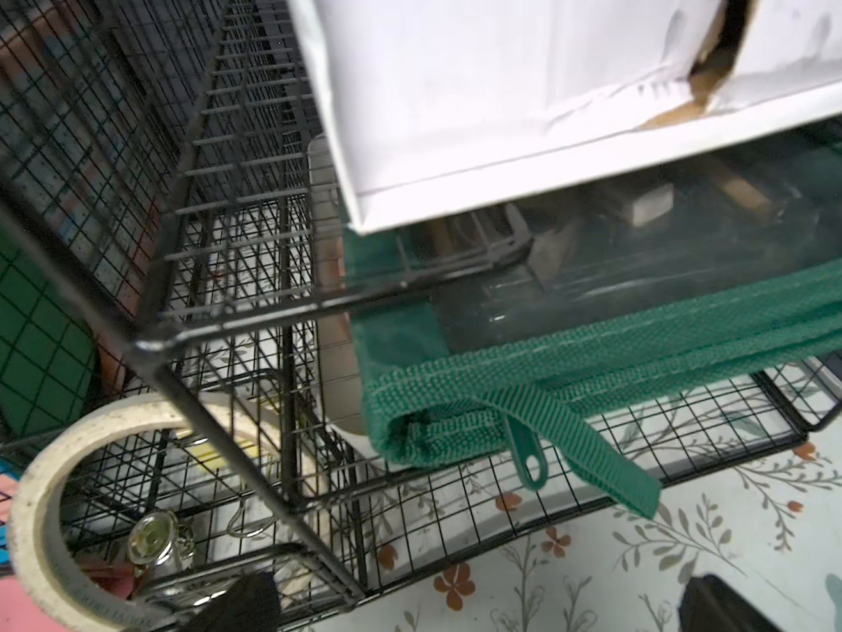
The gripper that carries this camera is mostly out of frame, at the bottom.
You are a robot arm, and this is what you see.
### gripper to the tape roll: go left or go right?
left

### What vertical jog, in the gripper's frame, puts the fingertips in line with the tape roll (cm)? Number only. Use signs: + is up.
-4.0

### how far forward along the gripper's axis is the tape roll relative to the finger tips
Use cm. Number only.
2.6

